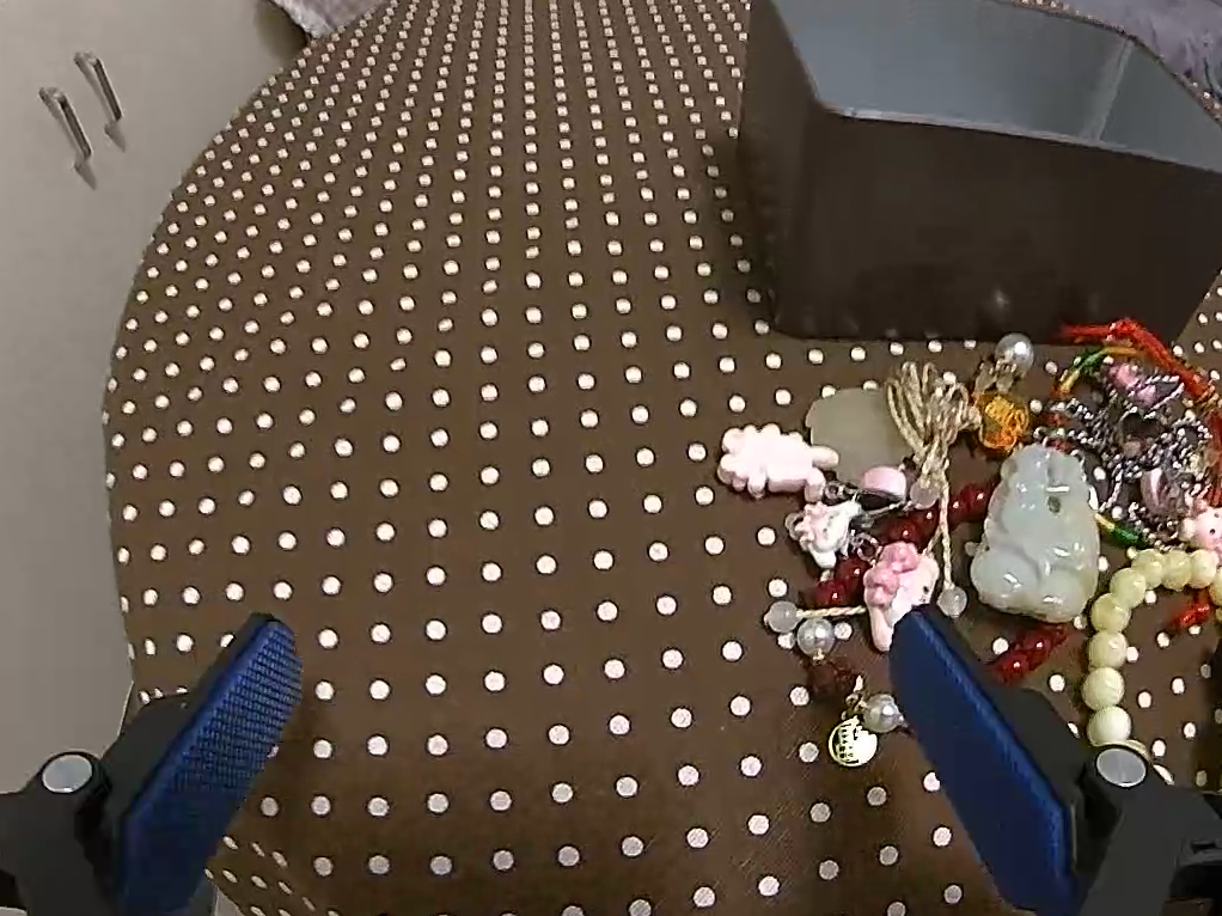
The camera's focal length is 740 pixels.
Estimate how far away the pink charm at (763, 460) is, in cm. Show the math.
True size: about 2.4 cm
Edge pixels: (722, 454), (828, 470)
Apparent size = sqrt((828 - 722)^2 + (470 - 454)^2) = 107 px
Distance from the camera = focal length * true size / apparent size = 740 * 2.4 / 107 = 16.6 cm
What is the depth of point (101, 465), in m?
0.68
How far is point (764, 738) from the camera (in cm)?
12.6
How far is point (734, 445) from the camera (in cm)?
15.9
